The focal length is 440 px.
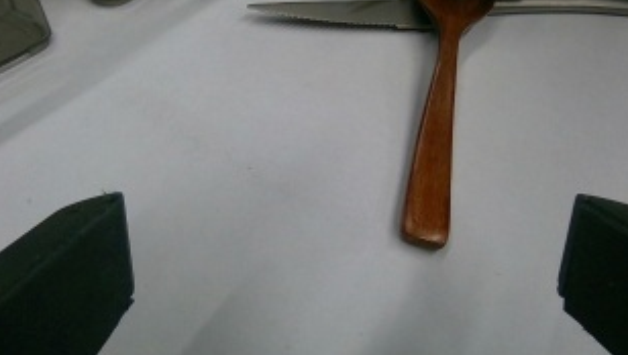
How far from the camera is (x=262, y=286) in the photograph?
0.426ft

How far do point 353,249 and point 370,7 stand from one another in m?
0.133

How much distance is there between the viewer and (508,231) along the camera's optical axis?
15.4cm

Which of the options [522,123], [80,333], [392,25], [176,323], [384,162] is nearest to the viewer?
[80,333]

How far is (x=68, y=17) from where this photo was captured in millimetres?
193

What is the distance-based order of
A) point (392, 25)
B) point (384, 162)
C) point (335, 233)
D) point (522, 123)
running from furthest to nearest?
point (392, 25)
point (522, 123)
point (384, 162)
point (335, 233)

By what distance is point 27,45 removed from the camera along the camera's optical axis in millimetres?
172

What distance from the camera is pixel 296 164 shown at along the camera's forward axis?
0.160 metres

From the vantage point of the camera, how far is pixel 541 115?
195mm

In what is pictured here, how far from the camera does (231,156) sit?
0.158m

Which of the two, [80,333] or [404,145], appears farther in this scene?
[404,145]

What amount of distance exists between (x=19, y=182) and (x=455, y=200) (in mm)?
147

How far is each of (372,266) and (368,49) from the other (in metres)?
0.110

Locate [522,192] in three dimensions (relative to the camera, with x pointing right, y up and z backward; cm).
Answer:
(7.8, -0.6, -16.6)

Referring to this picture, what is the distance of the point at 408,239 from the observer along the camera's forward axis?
14.5 cm

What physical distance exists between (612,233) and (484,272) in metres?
0.074

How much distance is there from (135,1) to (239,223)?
0.131 meters

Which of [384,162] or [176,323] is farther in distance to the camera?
[384,162]

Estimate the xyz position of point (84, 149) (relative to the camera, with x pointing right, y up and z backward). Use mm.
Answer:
(-79, 10, -151)

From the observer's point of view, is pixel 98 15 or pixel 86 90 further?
pixel 98 15

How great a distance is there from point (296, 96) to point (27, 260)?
13.2cm

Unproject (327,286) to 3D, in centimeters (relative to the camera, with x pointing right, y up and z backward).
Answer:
(0.4, -3.3, -13.3)

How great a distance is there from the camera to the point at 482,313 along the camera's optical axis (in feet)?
0.441
